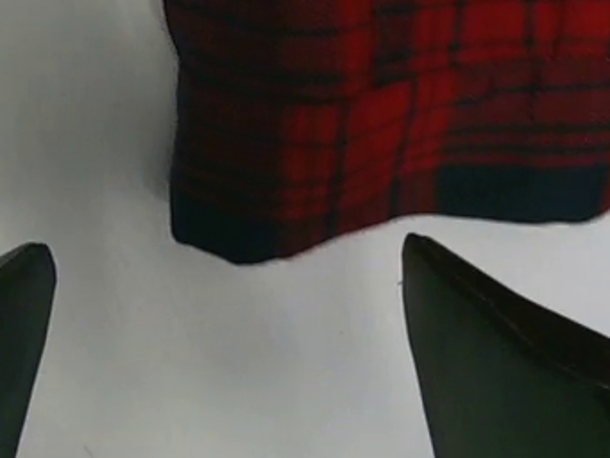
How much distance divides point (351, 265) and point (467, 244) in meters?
0.037

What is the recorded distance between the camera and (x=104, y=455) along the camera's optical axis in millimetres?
214

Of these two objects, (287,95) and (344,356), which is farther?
(344,356)

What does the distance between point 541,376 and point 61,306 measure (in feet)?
0.437

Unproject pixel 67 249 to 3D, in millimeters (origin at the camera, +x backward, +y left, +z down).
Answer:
(-174, 59, 5)

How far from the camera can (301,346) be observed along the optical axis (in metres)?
0.214

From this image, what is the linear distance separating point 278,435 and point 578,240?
0.112m

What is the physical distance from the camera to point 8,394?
12.2 centimetres

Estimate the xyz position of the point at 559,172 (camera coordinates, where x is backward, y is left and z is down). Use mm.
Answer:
(-205, -71, -16)

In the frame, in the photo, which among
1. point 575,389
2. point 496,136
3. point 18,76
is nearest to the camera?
point 575,389

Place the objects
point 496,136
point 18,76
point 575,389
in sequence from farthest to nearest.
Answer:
point 496,136 → point 18,76 → point 575,389

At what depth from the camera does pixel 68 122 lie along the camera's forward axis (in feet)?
0.515

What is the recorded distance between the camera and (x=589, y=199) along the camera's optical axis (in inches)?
8.49

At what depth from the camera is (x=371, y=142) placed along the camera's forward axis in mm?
174

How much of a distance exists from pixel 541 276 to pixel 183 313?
11.2cm

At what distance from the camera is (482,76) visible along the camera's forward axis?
18.1cm

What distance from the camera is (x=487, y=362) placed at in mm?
101

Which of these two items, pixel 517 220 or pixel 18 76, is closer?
pixel 18 76

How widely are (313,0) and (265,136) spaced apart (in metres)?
0.033

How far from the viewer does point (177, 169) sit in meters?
0.170

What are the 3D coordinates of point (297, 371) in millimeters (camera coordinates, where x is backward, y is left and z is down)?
(-219, 3, 42)

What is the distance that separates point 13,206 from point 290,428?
0.115 meters

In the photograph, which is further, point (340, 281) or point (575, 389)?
point (340, 281)
